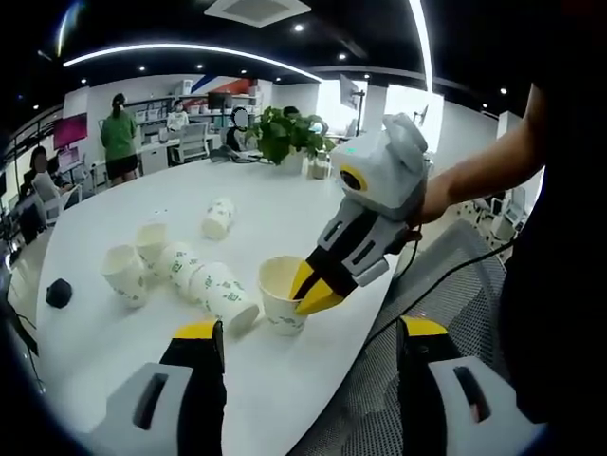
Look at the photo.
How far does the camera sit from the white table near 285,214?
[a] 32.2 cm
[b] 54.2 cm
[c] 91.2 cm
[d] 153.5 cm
b
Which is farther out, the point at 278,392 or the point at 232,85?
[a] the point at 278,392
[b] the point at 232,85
b
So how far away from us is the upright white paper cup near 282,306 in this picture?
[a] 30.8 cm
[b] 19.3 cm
b
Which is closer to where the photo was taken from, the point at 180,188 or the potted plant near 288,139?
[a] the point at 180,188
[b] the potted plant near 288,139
a
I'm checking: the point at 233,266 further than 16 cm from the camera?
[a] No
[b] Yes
b
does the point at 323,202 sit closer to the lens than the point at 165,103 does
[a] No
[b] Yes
b
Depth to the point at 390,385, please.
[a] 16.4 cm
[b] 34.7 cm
a
